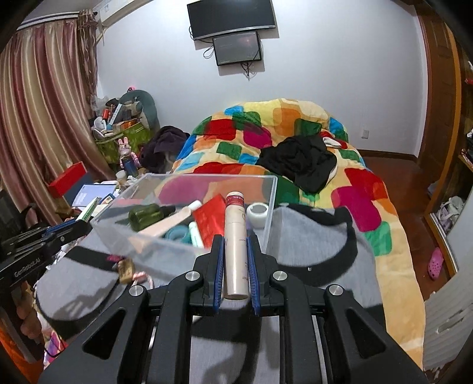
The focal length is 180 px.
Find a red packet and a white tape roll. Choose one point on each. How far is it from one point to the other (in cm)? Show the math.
Red packet: at (209, 216), depth ≈ 27.6 cm
White tape roll: at (257, 212), depth ≈ 28.8 cm
Offset in the image plane ≈ 7.4 cm
Depth offset = 28.8 - 27.6 = 1.2 cm
Straight-line distance = √(offset in the image plane² + depth offset²) = √(7.4² + 1.2²) = 7.5 cm
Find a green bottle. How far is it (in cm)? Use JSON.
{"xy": [142, 216], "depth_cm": 28.0}
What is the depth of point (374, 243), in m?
0.346
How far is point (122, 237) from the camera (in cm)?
20.7
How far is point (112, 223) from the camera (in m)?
0.257
